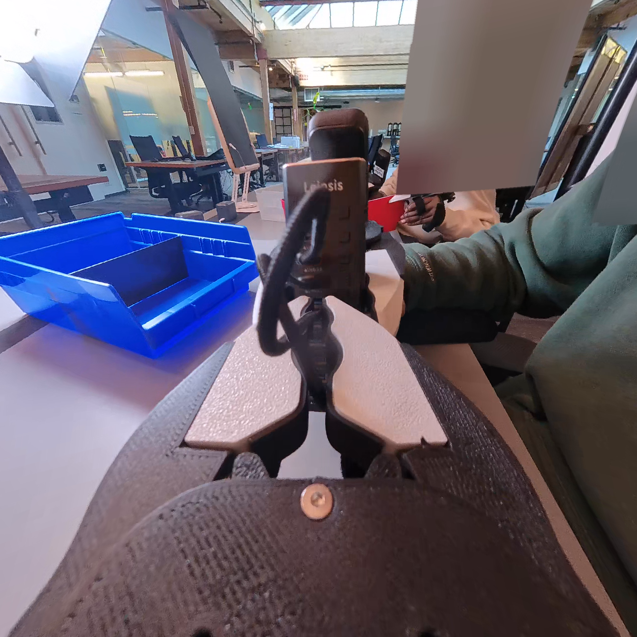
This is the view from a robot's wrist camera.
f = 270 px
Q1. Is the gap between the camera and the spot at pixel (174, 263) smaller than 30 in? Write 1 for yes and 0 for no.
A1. 1

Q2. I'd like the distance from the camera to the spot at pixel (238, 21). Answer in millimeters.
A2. 4967 mm

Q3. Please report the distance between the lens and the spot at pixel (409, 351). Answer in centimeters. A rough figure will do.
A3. 9 cm

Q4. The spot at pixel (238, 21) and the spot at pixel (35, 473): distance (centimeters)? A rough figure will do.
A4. 749 cm

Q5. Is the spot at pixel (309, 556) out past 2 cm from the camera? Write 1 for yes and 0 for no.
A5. 1

